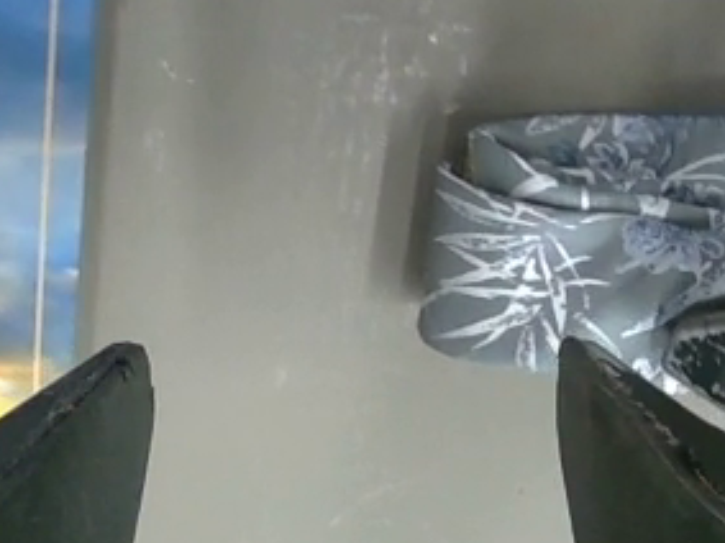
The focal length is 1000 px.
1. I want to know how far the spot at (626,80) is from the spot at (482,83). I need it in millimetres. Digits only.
35
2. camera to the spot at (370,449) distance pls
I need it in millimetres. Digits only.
252
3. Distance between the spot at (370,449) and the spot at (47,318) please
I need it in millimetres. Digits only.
90
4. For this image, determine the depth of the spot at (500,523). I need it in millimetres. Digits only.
277
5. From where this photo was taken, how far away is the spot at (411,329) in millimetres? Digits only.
239
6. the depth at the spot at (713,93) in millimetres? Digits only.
232
